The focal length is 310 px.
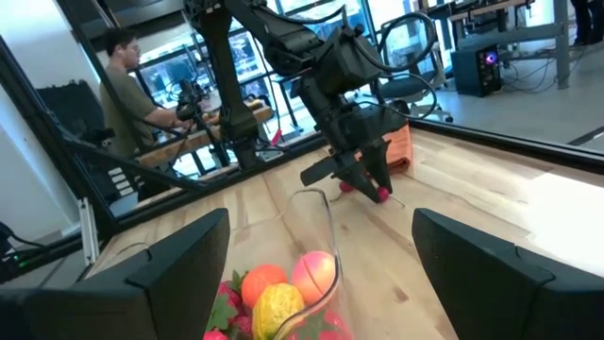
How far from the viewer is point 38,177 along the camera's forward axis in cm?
330.9

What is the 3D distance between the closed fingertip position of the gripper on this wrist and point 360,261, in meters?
0.270

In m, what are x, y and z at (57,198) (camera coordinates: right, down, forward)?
(-2.737, 0.336, 3.415)

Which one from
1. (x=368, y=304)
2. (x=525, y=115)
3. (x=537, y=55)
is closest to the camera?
(x=368, y=304)

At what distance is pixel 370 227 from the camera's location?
1.344 ft

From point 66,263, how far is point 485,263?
2.718 ft

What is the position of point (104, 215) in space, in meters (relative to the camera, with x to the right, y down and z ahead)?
(-0.447, 0.107, 0.693)

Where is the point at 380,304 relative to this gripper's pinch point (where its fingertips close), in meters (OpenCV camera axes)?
(0.066, 0.111, 0.184)

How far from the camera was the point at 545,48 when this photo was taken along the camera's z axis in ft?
10.202

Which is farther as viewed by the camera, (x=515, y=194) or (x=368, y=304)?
(x=515, y=194)

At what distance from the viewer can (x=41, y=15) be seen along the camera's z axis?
3.227 m

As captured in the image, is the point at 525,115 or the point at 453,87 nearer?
the point at 525,115

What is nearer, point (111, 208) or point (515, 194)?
point (515, 194)

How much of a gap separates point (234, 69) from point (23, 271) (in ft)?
2.177

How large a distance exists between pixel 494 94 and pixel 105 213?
368.8 centimetres

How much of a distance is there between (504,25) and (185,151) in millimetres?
3607

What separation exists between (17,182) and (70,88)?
1160mm

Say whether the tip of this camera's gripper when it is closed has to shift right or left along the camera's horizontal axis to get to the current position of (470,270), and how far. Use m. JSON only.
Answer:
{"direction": "right", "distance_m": 0.033}

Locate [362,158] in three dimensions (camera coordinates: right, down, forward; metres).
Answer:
(0.092, -0.016, 0.454)

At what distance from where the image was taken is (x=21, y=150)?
10.554ft

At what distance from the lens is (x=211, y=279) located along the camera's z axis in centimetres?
8.7

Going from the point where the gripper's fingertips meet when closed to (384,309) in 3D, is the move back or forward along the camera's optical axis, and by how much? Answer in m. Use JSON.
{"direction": "forward", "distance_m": 0.177}

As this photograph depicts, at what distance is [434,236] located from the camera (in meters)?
0.094

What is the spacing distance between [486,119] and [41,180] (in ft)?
15.030

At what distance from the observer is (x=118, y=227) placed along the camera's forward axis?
28.11 inches

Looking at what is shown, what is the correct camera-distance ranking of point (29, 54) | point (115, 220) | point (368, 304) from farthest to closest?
1. point (29, 54)
2. point (115, 220)
3. point (368, 304)

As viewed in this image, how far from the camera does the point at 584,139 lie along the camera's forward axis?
1946 mm
